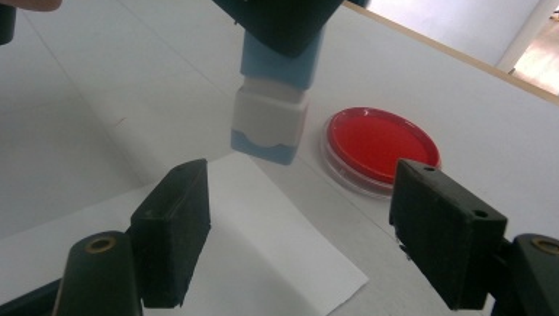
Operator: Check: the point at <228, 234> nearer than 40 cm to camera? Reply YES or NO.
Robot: YES
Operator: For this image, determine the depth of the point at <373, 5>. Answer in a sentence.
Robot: It's roughly 162.1 cm from the lens.
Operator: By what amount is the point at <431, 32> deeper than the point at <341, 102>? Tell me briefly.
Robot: 122.9 cm farther.
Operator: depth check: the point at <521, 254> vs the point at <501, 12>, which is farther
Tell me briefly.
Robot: the point at <501, 12>
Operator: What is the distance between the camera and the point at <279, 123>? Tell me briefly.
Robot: 10.0 cm from the camera.
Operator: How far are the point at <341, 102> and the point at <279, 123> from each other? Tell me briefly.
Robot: Estimated: 17.9 cm.
